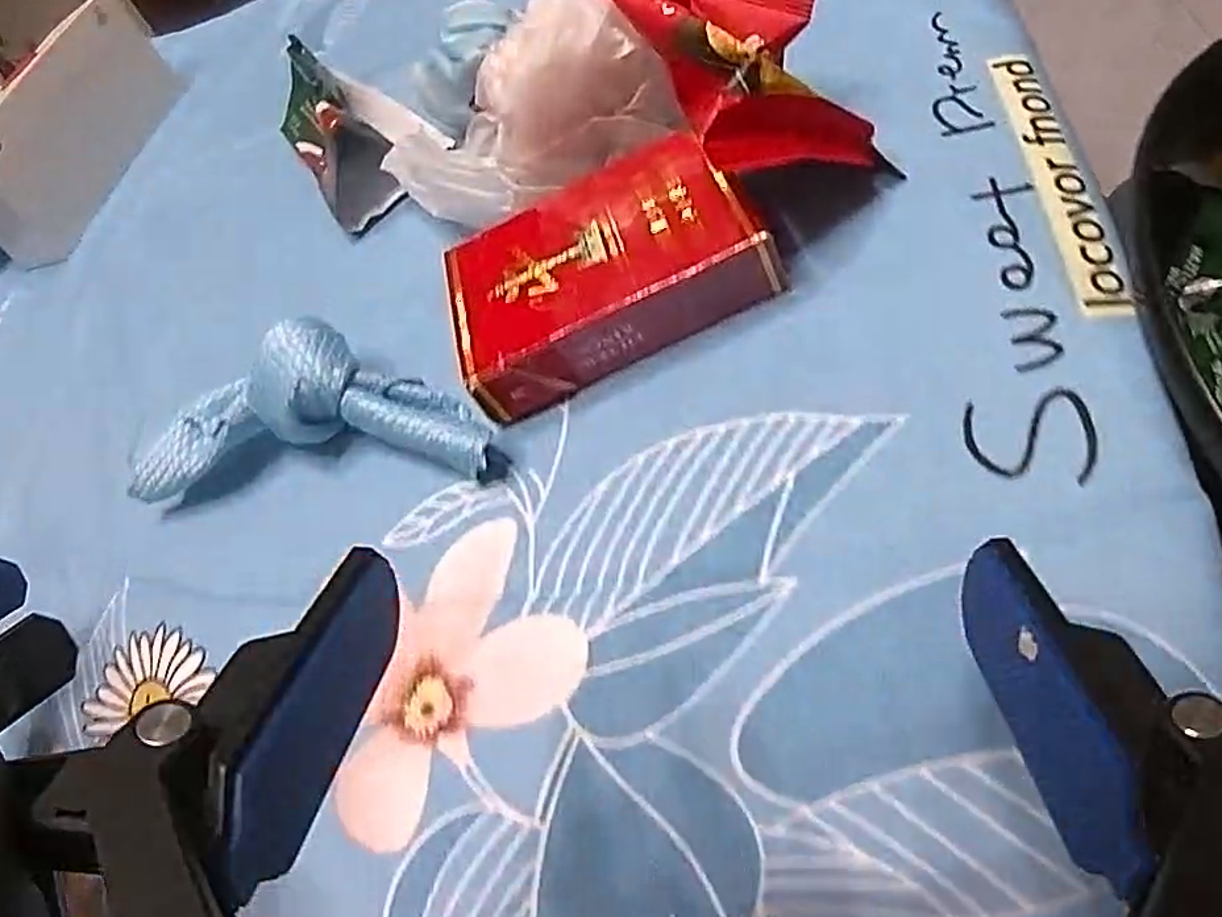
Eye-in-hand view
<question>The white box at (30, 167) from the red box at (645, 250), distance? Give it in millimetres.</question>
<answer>502</answer>
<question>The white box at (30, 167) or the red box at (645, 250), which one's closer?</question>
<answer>red box</answer>
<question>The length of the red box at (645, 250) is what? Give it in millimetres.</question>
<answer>86</answer>
